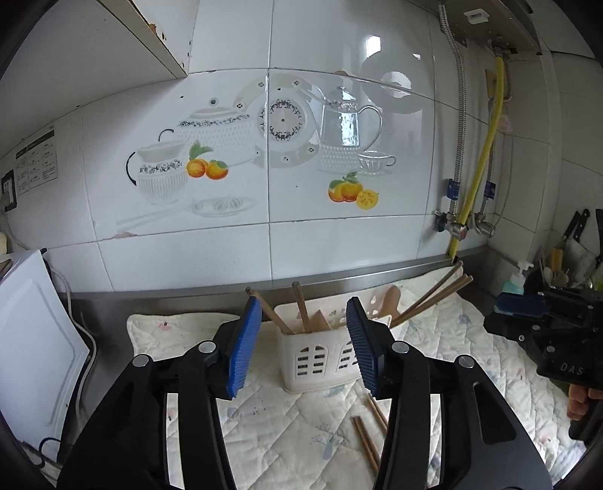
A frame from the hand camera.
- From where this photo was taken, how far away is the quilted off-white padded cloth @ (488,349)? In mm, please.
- About 338 mm.
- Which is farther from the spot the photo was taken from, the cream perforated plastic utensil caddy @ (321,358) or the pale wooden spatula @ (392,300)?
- The pale wooden spatula.
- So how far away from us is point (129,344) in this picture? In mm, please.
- About 354 mm.
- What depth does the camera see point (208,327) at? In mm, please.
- About 377 mm.
